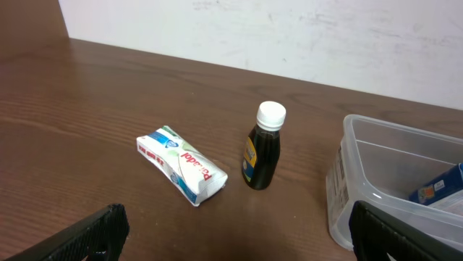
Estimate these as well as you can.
How far are the pincers' tips from the container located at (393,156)? Reply in plain English. Answer: About 0.287 metres from the container.
